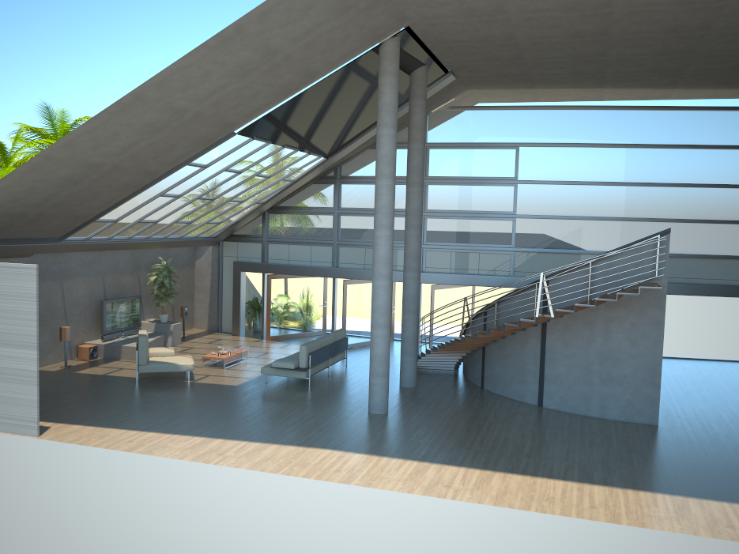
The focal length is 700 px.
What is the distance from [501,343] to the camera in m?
14.8

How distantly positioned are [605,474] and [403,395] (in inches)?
203

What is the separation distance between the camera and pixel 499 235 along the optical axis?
18.6 meters

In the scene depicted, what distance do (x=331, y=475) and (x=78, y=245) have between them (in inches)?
352

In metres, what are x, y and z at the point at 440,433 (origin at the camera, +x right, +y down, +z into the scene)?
(1.22, 2.69, 12.05)

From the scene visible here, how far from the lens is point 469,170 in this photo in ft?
61.2

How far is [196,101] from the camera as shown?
11.5 metres

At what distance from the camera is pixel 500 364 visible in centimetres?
1487

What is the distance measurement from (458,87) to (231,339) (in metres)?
9.69

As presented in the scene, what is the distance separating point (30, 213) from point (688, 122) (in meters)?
15.3

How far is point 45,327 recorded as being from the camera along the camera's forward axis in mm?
16328

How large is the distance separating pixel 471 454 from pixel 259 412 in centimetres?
418

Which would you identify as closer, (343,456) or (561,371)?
(343,456)

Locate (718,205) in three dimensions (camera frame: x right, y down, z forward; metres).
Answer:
(8.81, -1.79, 17.71)

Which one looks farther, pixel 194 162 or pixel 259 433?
pixel 194 162

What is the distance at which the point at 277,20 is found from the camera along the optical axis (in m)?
10.1

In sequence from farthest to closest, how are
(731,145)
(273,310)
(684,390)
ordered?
1. (273,310)
2. (731,145)
3. (684,390)

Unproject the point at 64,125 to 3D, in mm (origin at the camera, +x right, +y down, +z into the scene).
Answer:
(-11138, -5539, 25555)

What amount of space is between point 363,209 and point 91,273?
7366 mm

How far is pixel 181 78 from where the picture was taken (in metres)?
10.5

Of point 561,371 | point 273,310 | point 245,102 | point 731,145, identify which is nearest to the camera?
point 245,102

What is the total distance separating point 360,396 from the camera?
14.5 meters
